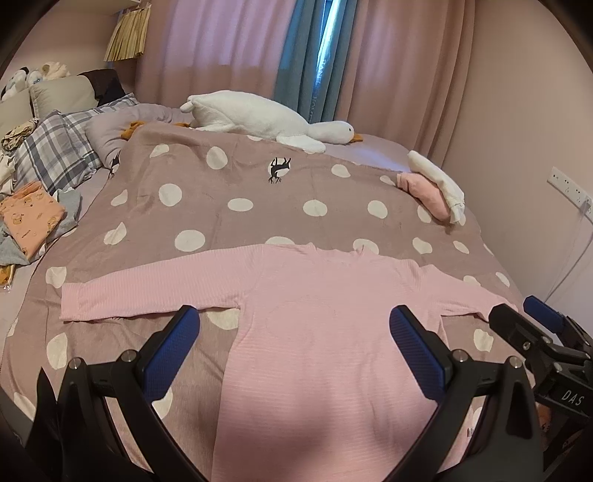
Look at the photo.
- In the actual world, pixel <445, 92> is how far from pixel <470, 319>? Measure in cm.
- About 148.7 centimetres, straight-line.
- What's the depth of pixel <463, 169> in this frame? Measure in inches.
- Estimated at 48.4 inches.
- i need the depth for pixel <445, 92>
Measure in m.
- About 1.032 metres from the camera.
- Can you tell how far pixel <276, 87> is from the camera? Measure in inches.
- 45.3 inches, roughly.
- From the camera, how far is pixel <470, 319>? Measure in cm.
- Around 37.5 centimetres.
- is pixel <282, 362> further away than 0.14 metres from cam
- yes
